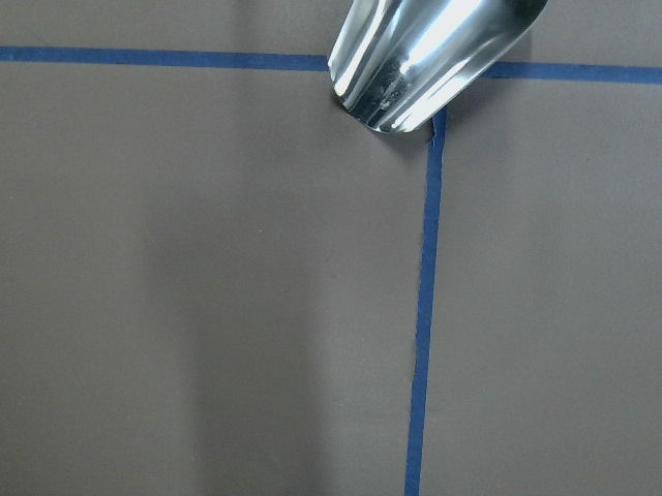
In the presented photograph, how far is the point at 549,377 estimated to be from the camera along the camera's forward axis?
1.040 feet

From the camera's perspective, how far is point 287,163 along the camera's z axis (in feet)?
1.043

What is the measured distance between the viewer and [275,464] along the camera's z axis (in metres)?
0.336

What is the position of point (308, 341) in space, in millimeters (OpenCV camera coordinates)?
(-16, 65, 327)

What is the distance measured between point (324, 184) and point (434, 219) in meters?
0.076

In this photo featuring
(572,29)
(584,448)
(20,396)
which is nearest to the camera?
(572,29)

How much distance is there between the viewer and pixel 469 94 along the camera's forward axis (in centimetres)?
30.5

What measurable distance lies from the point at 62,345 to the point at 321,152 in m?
0.229

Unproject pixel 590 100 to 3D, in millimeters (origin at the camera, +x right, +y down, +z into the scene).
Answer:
(162, -92, 300)

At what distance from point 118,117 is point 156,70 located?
41 millimetres

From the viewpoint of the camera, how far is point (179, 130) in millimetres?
321

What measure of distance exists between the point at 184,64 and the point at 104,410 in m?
0.248

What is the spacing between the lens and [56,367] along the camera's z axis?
1.122 feet

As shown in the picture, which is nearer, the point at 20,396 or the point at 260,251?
the point at 260,251

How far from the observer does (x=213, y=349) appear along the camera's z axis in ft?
1.091

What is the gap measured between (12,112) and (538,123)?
13.86 inches

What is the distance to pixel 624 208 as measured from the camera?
0.304m

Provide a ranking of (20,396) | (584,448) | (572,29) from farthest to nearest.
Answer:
(20,396) → (584,448) → (572,29)

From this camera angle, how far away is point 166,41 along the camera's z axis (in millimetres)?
316

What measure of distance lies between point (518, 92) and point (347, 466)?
0.275m

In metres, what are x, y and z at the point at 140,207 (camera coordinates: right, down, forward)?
(-0.131, -0.027, 0.327)

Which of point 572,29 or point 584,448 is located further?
point 584,448

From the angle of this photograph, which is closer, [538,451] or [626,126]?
[626,126]
